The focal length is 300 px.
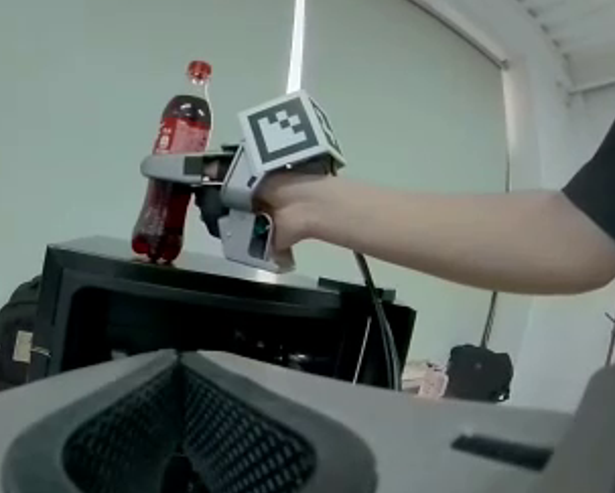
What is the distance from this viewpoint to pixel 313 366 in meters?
0.414

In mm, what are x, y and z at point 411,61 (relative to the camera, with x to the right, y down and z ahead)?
(637, -980, 1613)

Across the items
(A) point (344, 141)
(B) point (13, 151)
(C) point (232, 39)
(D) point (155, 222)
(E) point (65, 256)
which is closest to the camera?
(E) point (65, 256)

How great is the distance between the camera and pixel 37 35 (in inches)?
25.28

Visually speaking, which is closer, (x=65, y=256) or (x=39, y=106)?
(x=65, y=256)

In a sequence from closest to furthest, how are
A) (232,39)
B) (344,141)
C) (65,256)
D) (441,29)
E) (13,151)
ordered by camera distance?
1. (65,256)
2. (13,151)
3. (232,39)
4. (344,141)
5. (441,29)

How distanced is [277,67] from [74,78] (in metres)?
0.817

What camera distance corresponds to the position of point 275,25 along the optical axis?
3.800ft

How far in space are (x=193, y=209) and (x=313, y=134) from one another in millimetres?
865

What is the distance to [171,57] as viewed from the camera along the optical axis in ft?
3.068

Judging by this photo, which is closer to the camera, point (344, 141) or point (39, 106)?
point (39, 106)

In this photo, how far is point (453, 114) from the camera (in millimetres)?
1820

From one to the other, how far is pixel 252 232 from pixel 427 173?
5.224 feet

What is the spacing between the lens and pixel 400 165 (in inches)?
61.41

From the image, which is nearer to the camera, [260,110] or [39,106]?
[260,110]

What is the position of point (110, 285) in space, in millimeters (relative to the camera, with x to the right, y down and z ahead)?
(-185, 43, 255)

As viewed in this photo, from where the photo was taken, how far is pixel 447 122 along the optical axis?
1.783m

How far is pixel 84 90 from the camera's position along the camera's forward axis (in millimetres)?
773

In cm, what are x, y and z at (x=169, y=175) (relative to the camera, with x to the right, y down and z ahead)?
(-13.5, -7.2, 28.0)

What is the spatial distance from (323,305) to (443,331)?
1.740 meters

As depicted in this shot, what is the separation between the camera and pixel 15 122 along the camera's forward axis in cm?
64.8

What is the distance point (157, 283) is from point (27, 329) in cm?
65.6

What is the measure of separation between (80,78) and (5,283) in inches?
31.29
